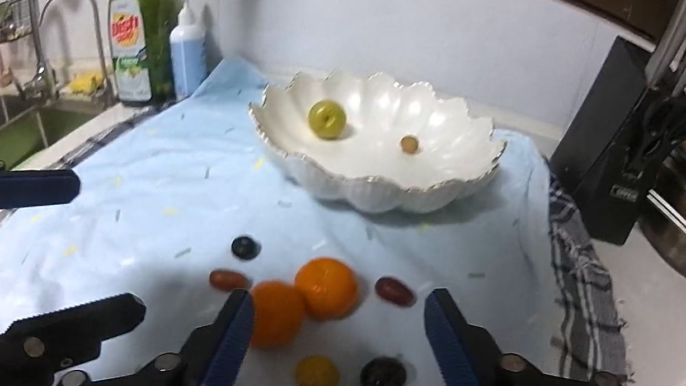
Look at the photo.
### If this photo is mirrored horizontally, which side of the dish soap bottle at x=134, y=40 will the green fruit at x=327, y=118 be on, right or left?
Left

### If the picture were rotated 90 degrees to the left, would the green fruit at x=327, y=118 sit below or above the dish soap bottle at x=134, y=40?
Above

